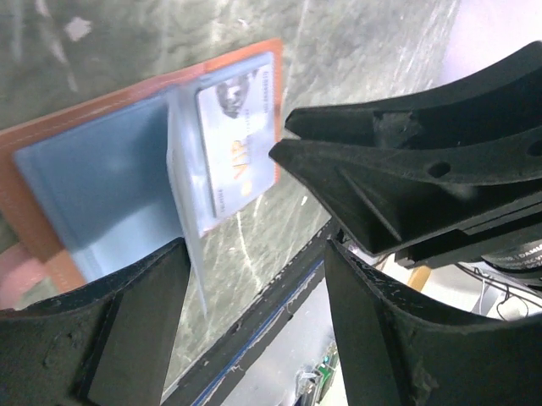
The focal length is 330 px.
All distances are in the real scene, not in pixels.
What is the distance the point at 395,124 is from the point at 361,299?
11.4 cm

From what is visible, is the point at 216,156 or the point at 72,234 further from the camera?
the point at 216,156

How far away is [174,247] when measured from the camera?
125mm

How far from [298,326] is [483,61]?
0.555m

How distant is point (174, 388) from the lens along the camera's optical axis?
273 millimetres

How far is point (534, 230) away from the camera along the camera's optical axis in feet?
0.428

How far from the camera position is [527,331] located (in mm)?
36

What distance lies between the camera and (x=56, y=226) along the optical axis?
13.6 centimetres

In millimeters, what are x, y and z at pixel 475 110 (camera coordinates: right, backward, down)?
(96, -154, -45)

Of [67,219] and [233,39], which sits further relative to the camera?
[233,39]

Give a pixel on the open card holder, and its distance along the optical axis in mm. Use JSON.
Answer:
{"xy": [93, 194], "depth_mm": 141}

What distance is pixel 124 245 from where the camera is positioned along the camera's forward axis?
165mm

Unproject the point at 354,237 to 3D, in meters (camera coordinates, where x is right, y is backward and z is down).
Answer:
(0.046, -0.181, 0.018)

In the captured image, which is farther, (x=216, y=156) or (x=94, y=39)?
(x=216, y=156)

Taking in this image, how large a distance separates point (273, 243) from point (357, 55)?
18.7 centimetres

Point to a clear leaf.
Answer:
(188, 194)

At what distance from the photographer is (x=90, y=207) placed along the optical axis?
0.466 ft

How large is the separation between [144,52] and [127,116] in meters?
0.027

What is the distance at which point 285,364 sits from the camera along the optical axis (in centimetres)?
53.4
